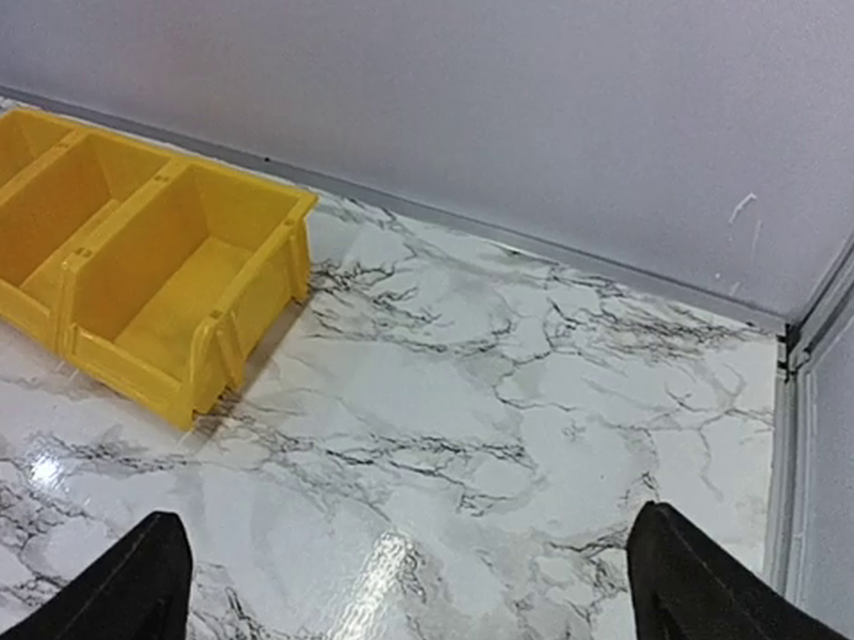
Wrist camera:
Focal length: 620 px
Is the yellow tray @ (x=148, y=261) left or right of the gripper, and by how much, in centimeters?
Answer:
left 19.3
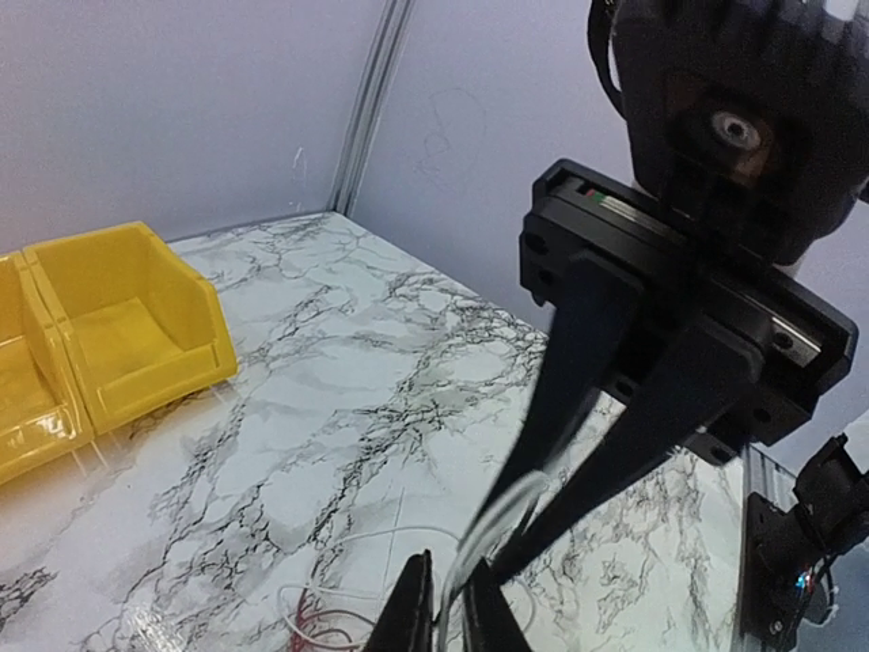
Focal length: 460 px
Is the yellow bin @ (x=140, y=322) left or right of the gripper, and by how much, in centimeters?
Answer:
left 27.6
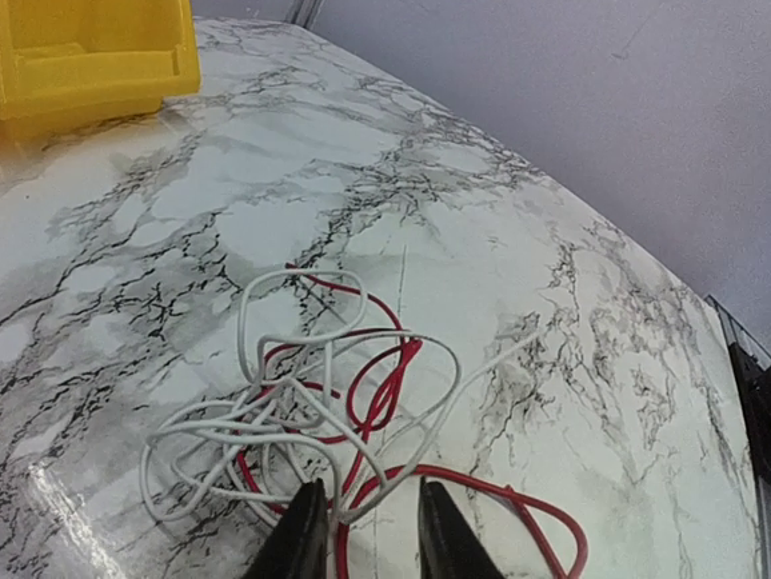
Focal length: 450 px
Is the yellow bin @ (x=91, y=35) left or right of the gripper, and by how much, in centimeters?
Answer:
left 21.5
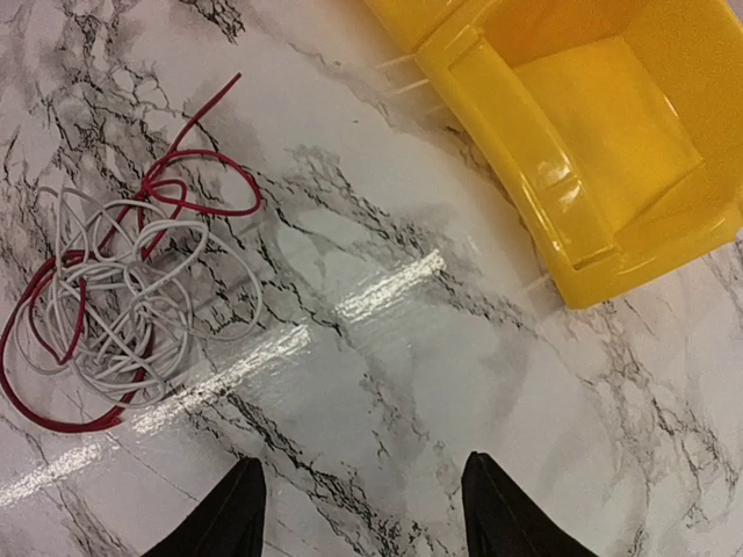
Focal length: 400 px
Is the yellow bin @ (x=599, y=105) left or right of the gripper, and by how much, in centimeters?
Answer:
right 12.9
